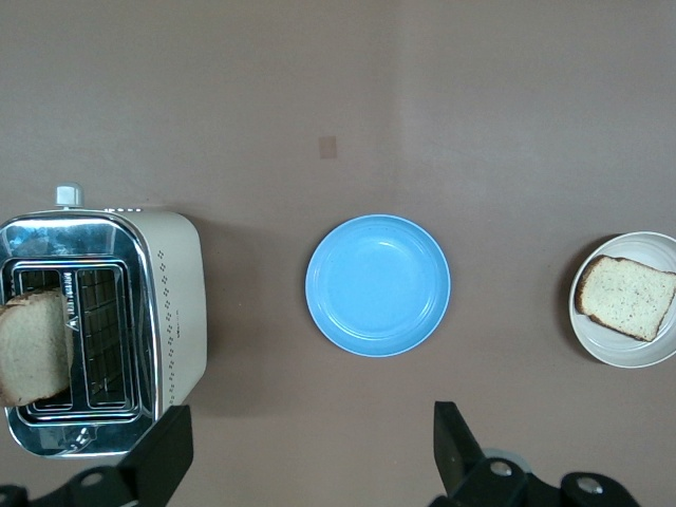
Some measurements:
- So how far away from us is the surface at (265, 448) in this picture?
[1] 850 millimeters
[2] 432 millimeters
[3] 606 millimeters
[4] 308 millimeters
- [3]
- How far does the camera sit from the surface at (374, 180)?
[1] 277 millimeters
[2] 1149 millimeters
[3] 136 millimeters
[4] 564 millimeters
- [4]
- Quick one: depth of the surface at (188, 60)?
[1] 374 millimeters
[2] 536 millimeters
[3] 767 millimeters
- [2]
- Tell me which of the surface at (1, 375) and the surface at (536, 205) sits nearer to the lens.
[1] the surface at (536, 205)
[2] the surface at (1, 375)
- [2]
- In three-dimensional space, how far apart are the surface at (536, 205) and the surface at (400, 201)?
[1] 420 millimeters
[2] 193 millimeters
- [2]
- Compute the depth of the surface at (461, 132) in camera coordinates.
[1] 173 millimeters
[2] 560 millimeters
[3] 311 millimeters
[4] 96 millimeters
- [2]
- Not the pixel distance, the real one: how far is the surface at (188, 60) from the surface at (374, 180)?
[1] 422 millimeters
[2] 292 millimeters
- [2]
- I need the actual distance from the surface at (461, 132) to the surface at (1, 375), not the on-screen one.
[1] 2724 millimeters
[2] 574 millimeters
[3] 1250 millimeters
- [2]
